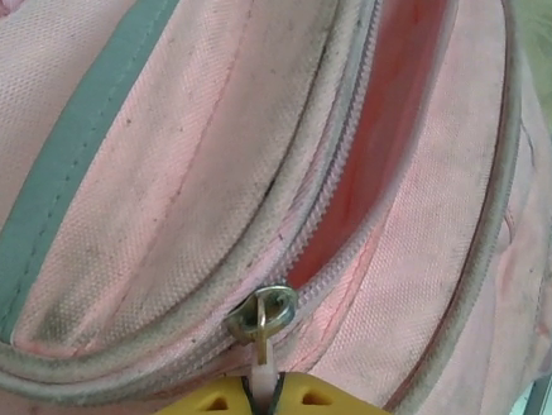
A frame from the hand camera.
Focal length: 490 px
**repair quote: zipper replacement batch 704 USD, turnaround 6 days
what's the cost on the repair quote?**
The zipper replacement batch is quoted at 704 USD.

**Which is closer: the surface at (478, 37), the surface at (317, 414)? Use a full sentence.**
Looking at the surface at (478, 37) and the surface at (317, 414), the camera sits closer to the surface at (317, 414).

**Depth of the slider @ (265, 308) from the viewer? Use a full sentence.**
Seen from the camera, the slider @ (265, 308) lies at a depth of 8.9 cm.

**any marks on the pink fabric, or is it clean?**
It isn't clean; the woven pink fabric has greyish dirt stains and small dark specks.

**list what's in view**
A pink fabric bag with a grey-green strip, a partly open zipper with a metal slider and pull, and a yellow gripper holding the pull.

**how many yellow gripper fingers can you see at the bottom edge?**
There are two yellow gripper fingers at the bottom edge.

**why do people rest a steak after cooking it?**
Resting lets the juices redistribute and thicken a bit, so less runs out when you cut it.

